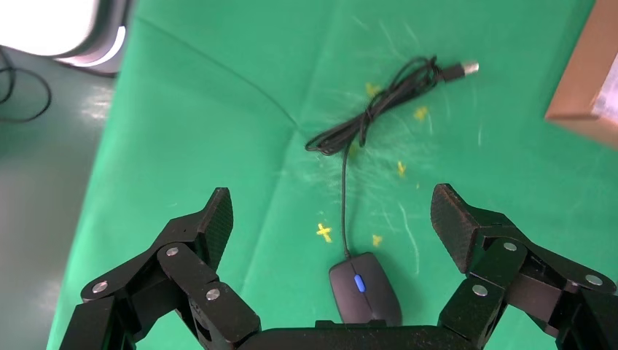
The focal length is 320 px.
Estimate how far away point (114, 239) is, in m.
0.27
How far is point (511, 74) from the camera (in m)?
0.31
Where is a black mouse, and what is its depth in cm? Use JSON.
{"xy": [366, 298], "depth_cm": 30.6}
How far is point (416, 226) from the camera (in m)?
0.32
